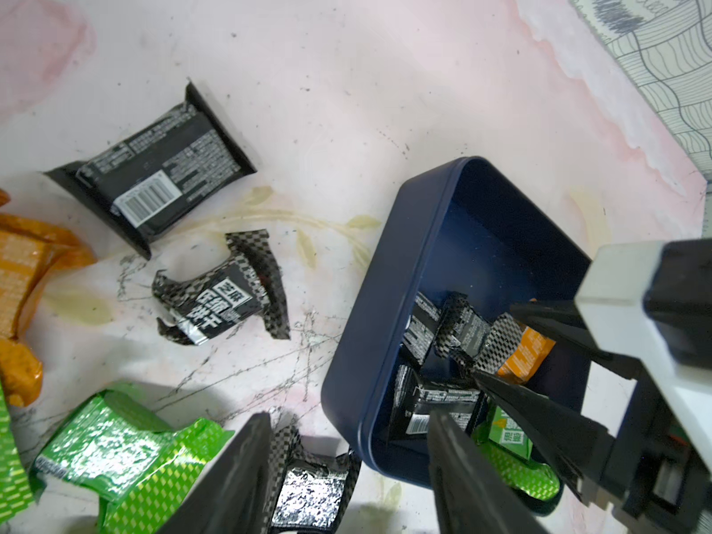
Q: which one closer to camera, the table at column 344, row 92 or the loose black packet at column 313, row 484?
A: The loose black packet
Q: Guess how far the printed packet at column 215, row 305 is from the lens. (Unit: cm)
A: 15.2 centimeters
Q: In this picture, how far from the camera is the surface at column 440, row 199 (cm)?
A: 18.1 centimeters
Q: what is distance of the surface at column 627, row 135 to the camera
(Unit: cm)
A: 41.0 centimeters
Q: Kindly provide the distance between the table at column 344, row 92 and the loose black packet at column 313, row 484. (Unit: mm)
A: 241 millimeters
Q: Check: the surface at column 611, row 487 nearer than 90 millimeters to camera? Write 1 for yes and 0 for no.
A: 0
